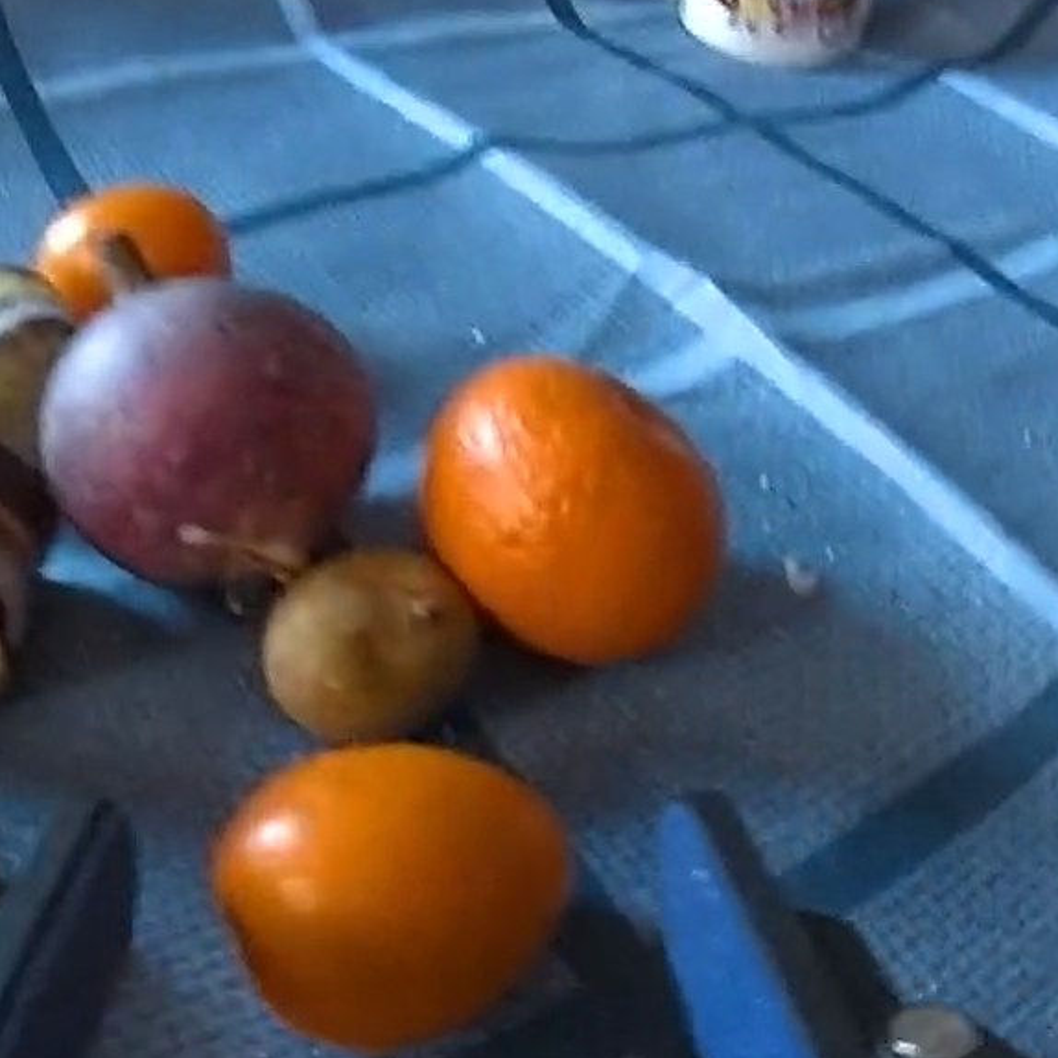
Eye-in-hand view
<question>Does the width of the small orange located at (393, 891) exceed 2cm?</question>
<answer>yes</answer>
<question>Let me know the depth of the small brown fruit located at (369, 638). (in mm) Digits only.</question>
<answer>147</answer>
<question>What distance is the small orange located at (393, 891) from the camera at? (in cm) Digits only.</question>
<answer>10.9</answer>
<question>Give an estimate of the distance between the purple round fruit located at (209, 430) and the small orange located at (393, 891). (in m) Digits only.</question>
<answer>0.070</answer>
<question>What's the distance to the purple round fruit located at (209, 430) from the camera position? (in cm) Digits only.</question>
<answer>15.1</answer>
